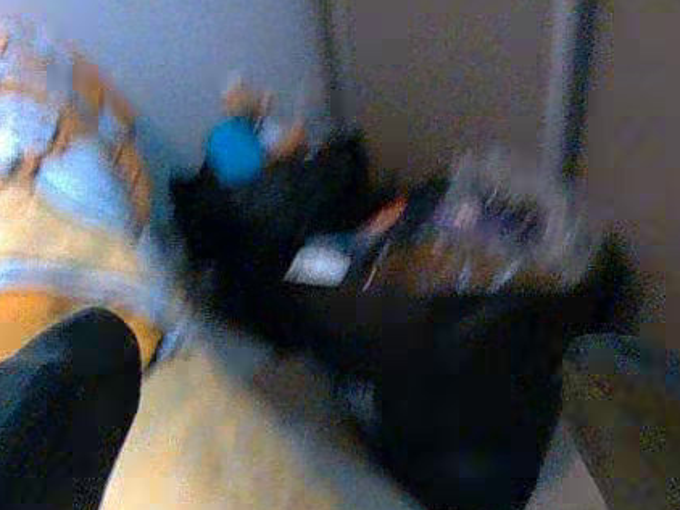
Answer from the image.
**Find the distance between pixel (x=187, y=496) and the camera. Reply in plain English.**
Pixel (x=187, y=496) sits 283 mm from the camera.

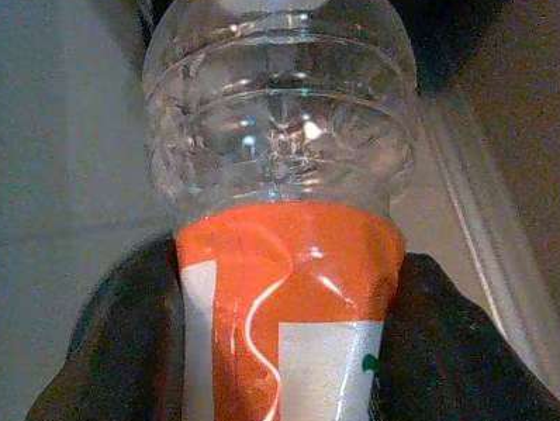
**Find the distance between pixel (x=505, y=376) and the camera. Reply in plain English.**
Pixel (x=505, y=376) sits 68 mm from the camera.

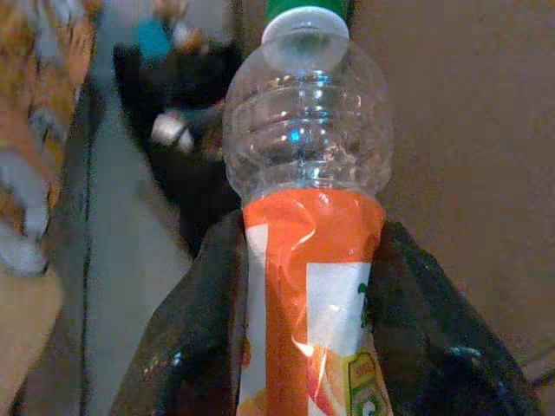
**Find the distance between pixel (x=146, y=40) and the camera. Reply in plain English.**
Pixel (x=146, y=40) sits 1033 mm from the camera.

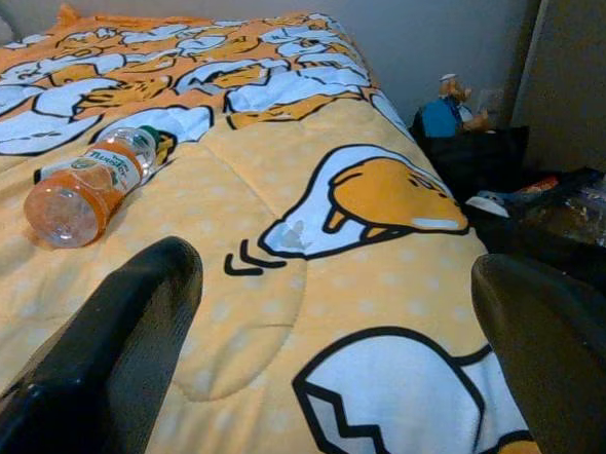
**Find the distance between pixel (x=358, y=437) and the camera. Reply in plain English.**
Pixel (x=358, y=437) sits 206 mm from the camera.

